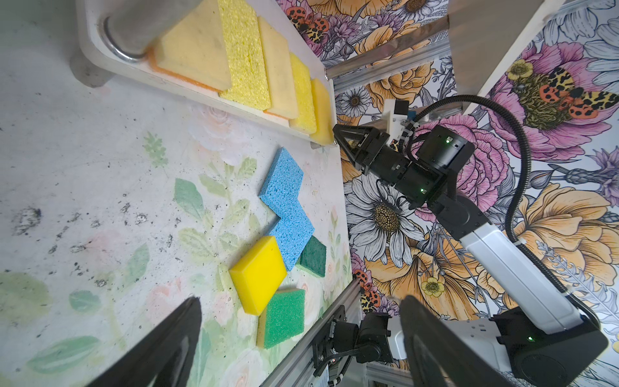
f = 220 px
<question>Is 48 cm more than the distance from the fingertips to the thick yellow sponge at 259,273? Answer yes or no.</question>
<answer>yes</answer>
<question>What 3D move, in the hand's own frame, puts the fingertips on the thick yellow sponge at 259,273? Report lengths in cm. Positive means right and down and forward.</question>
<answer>[-6.2, 15.4, 16.2]</answer>
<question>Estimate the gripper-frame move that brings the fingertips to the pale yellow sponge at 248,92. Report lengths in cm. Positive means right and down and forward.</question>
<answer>[-6.3, -6.6, 20.9]</answer>
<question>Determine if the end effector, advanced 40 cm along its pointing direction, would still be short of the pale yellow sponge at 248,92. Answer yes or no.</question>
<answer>no</answer>
